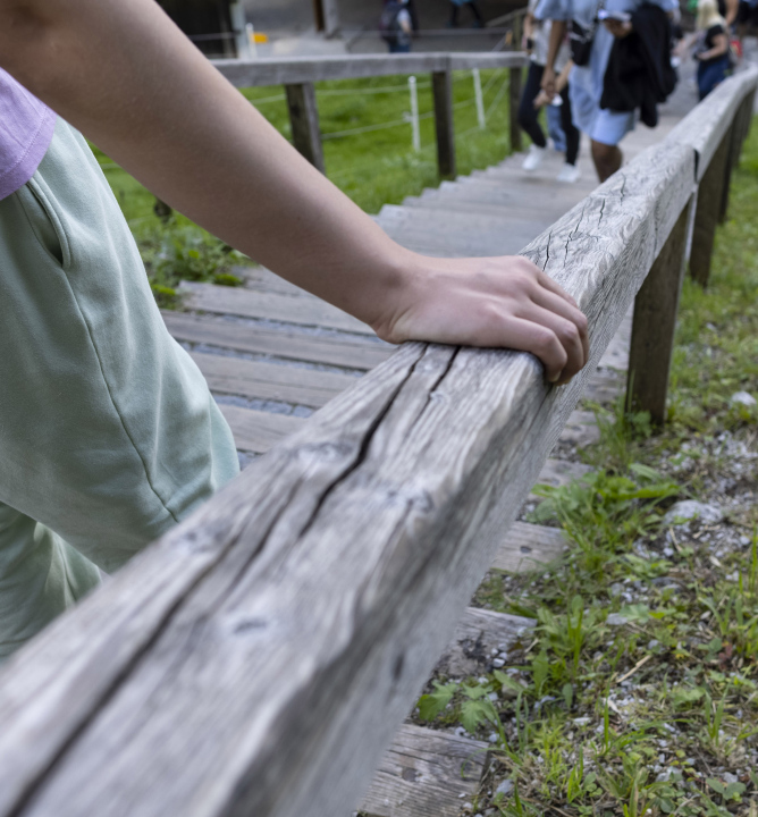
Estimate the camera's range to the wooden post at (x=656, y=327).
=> 4.02 m
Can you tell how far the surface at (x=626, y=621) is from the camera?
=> 3.36 m
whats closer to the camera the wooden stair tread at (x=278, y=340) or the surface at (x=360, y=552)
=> the surface at (x=360, y=552)
